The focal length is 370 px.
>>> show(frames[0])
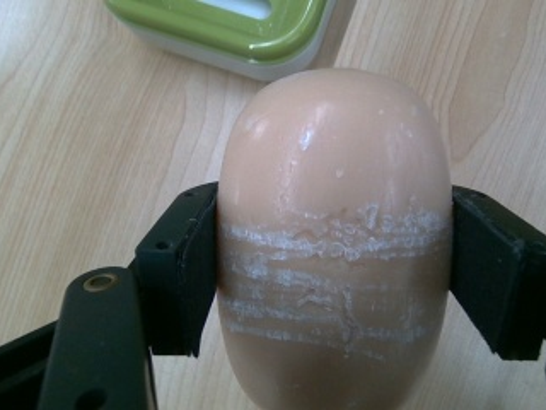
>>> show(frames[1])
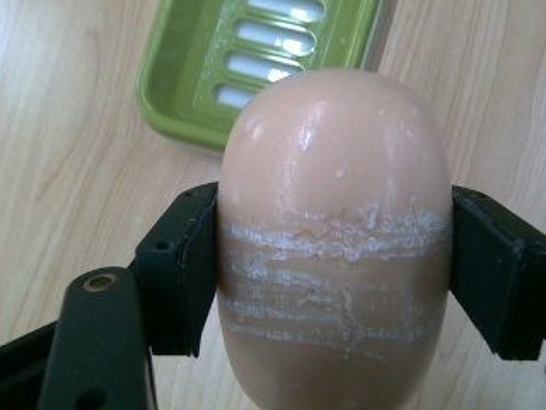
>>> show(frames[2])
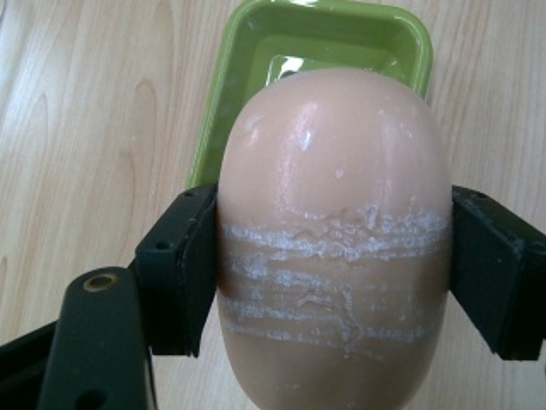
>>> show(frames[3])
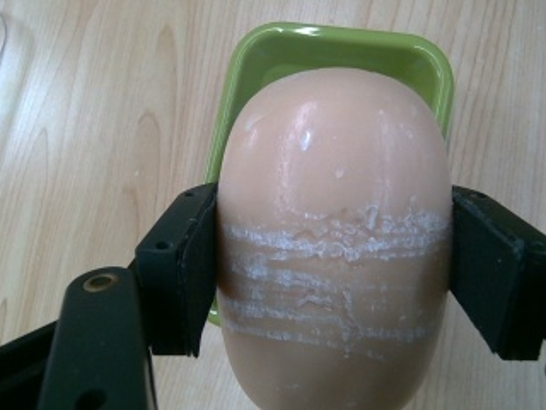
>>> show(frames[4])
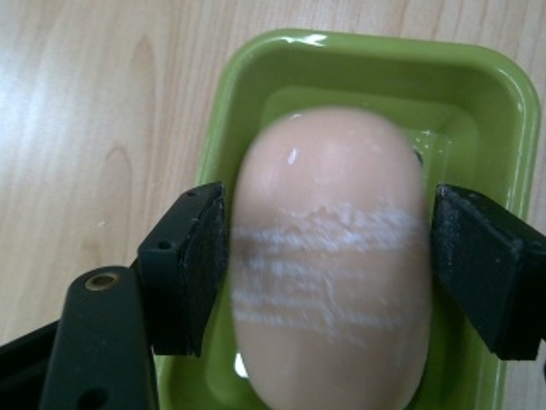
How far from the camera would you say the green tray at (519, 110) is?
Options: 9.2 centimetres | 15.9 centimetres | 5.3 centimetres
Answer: 9.2 centimetres
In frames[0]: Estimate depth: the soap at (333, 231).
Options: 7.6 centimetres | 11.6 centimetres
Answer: 7.6 centimetres
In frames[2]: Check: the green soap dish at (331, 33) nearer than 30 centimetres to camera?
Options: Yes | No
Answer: Yes
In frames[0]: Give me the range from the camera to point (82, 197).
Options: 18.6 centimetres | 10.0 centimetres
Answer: 18.6 centimetres
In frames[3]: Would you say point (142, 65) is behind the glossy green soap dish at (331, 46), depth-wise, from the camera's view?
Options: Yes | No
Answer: Yes
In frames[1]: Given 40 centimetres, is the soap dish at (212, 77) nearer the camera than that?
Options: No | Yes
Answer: Yes
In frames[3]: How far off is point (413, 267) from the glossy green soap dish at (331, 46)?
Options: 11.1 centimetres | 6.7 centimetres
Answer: 11.1 centimetres
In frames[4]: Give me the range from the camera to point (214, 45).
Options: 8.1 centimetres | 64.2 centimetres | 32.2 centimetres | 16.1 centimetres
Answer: 16.1 centimetres
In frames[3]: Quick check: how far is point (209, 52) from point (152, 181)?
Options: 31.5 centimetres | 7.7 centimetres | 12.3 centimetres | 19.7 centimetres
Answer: 7.7 centimetres
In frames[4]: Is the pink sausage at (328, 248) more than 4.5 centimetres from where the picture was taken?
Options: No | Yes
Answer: Yes
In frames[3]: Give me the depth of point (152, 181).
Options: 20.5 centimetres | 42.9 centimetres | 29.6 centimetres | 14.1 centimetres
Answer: 20.5 centimetres
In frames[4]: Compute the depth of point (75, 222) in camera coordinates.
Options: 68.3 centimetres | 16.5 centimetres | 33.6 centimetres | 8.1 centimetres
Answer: 16.5 centimetres
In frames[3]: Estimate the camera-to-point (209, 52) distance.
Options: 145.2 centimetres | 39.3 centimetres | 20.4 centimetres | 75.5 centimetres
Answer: 20.4 centimetres
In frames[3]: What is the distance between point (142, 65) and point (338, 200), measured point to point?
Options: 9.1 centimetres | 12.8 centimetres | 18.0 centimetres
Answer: 18.0 centimetres
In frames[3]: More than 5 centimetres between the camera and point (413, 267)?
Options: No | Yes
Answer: Yes
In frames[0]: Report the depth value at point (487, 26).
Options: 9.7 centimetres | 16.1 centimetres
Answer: 16.1 centimetres
